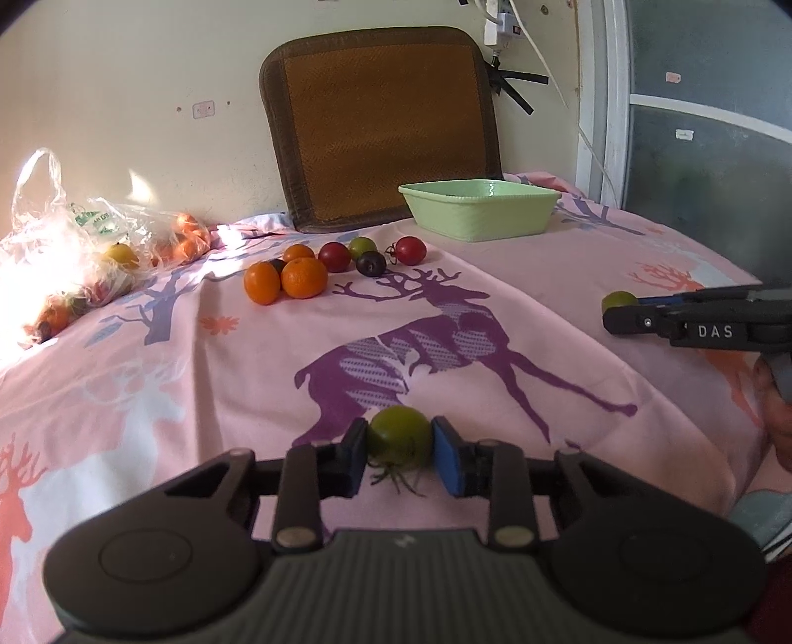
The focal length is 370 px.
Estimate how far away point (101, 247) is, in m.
0.337
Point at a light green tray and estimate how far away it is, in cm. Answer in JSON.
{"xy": [469, 209], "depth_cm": 35.9}
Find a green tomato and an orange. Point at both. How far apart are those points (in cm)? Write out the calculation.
Green tomato: at (400, 432), depth: about 13.5 cm
Orange: at (303, 278), depth: about 27.3 cm
Gap across the image: about 11.1 cm
Depth gap = 27.3 - 13.5 = 13.8 cm
Total distance = sqrt(gap across the image^2 + depth gap^2) = sqrt(11.1^2 + 13.8^2) = 17.7 cm
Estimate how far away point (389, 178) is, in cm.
54.7
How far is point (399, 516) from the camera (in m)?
0.131
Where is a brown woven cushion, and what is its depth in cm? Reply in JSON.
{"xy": [370, 112], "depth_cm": 48.4}
